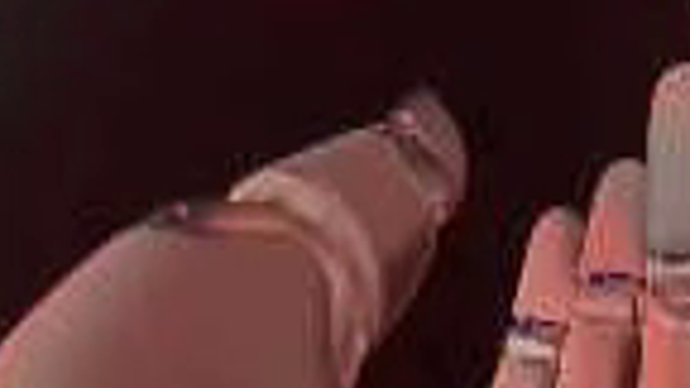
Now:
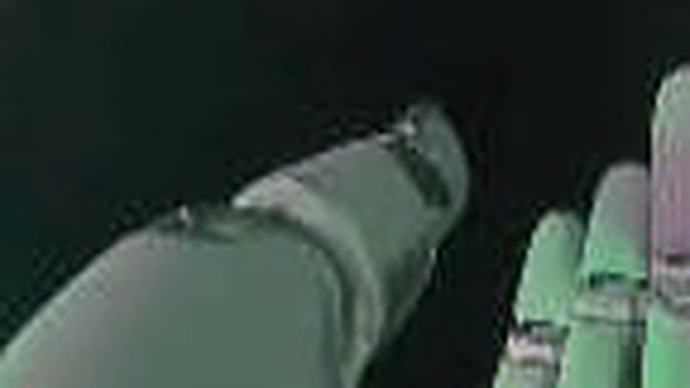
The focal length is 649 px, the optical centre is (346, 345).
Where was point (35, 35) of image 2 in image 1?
[40, 45]
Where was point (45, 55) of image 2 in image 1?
[49, 65]
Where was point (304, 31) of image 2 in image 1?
[307, 61]
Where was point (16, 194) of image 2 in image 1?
[16, 203]
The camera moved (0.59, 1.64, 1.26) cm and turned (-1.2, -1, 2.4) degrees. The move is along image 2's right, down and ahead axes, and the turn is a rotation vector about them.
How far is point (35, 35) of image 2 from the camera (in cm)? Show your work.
Same point in image 1: (40, 45)
Lens distortion: too large to triangulate
Depth by eye ≈ 124.7 cm
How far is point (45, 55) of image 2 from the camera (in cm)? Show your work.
Same point in image 1: (49, 65)
Lens distortion: too large to triangulate
Depth by eye ≈ 121.1 cm
